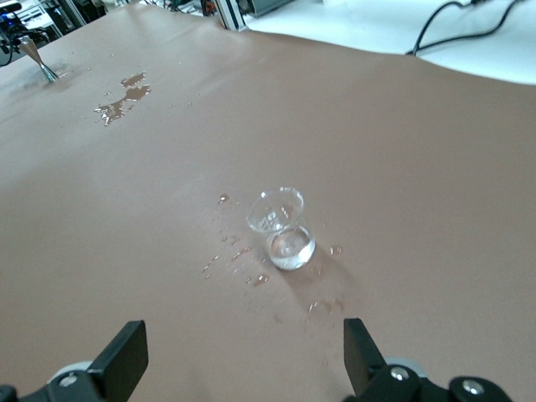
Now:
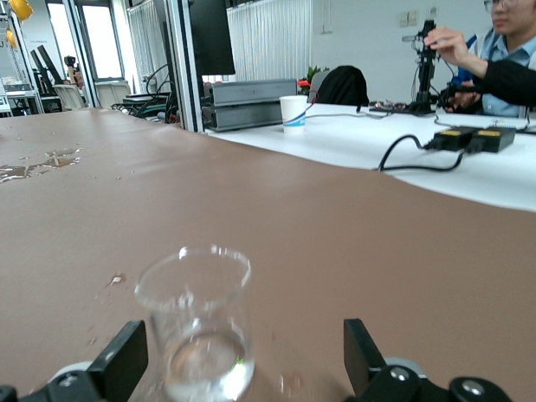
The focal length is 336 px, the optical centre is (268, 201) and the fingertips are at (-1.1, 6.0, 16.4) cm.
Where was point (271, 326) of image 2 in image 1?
[323, 220]
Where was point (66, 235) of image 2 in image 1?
[177, 168]
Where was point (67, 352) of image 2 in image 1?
[214, 245]
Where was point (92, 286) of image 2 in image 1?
[210, 204]
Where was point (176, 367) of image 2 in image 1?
[274, 249]
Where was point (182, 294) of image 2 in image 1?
[269, 214]
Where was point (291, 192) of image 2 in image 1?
[333, 97]
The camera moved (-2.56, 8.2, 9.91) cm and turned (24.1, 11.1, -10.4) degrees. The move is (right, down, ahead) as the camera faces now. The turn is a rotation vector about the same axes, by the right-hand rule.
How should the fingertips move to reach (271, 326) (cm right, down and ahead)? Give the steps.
Match in image 1: (323, 220)
Lens distortion: small
Corrected for the turn = (323, 220) rotated by (-24.1, -11.1, 10.4) degrees = (241, 378)
Parallax in y = 378 - 326 = 52 px
Pixels from centre = 378 - 201 = 177 px
Depth = (focal length * move down - pixels from centre * move ahead) / parallax = (336 * 8.2 - 177 * 9.91) / 52 = (2755.2 - 1754.07) / 52 = 1001.13 / 52 = 19.3 cm
Right of the camera = (x - centre x) * depth / focal length = (271 - 268) * 19.3 / 336 = 0.2 cm
Down from the camera = (y - centre y) * depth / focal length = (326 - 201) * 19.3 / 336 = 7.2 cm
Offset = (right, down, depth) - fingertips = (0.2, 7.2, 19.3) - (-1.1, 6.0, 16.4) = (1.3, 1.2, 2.9) cm
Between the fingers? no
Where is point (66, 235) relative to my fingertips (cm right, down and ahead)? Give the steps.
Match in image 1: (177, 168)
Lens distortion: small
Corrected for the turn = (177, 168) rotated by (-24.1, -11.1, 10.4) degrees = (91, 291)
Parallax in y = 291 - 235 = 56 px
Pixels from centre = 291 - 201 = 90 px
Depth = (focal length * move down - pixels from centre * move ahead) / parallax = (336 * 8.2 - 90 * 9.91) / 56 = (2755.2 - 891.9) / 56 = 1863.3 / 56 = 33.3 cm
Right of the camera ≈ -20.2 cm
Down from the camera ≈ 3.4 cm
Offset = (right, down, depth) - fingertips = (-20.2, 3.4, 33.3) - (-1.1, 6.0, 16.4) = (-19.1, -2.6, 16.9) cm
Between the fingers? no
